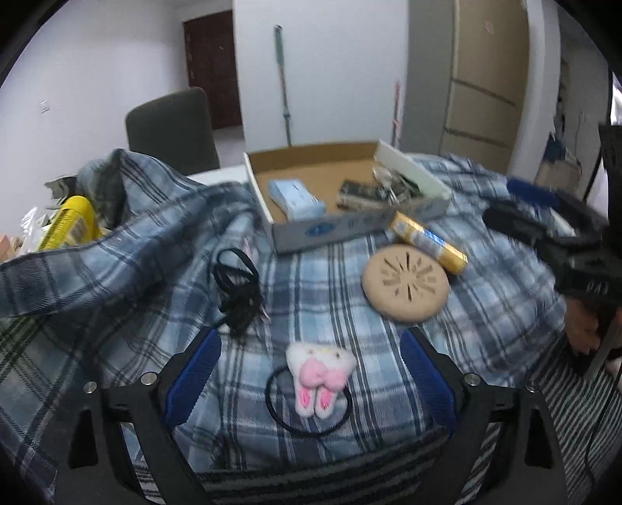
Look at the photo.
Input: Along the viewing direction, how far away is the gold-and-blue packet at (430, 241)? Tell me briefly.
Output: The camera is 204 mm from the gold-and-blue packet at (430, 241).
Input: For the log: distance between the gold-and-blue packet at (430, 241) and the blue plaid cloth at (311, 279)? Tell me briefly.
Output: Estimated: 118 mm.
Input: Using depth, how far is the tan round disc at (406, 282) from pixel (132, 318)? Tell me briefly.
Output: Just about 251 mm.
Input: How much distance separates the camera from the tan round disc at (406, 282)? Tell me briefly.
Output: Roughly 195 mm.
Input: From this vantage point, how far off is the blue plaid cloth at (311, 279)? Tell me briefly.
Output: Roughly 218 mm from the viewpoint.
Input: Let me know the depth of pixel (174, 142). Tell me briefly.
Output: That's 755 mm.
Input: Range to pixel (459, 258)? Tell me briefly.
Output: The depth is 189 mm.
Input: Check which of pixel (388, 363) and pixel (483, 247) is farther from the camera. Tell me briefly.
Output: Pixel (483, 247) is further away.
